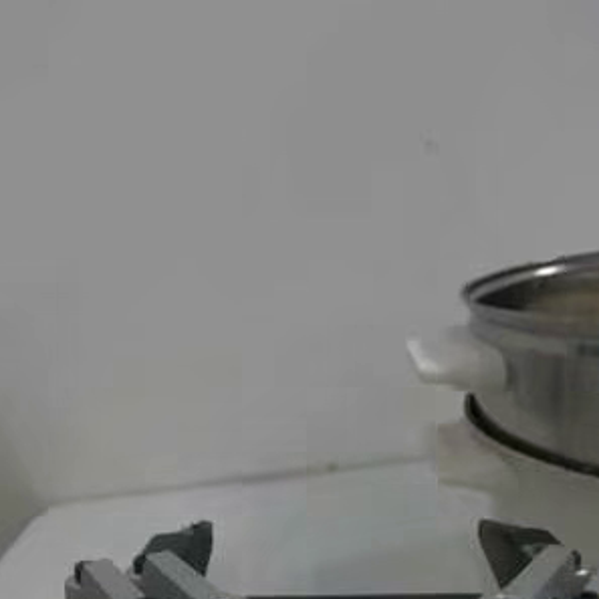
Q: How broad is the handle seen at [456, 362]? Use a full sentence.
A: A gripper closing on the handle seen at [456, 362] needs an opening of about 5.0 centimetres.
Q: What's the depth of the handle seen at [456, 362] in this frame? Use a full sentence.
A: The scene depth at the handle seen at [456, 362] is 35.2 centimetres.
